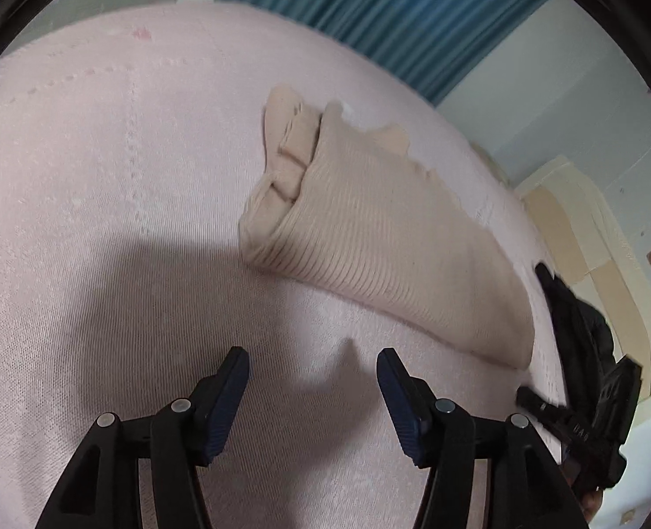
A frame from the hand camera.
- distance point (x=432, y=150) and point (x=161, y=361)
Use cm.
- 61.7 centimeters
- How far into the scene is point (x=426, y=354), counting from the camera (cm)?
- 17.7 centimeters
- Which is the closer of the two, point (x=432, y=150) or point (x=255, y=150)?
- point (x=255, y=150)
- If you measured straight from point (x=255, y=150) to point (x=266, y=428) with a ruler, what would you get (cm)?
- 19.0 centimeters
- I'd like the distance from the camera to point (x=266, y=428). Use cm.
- 10.0 centimeters
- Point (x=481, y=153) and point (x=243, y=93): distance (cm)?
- 148.7 centimeters
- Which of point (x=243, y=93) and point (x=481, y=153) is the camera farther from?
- point (x=481, y=153)
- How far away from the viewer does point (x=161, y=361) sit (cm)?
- 9.2 centimeters
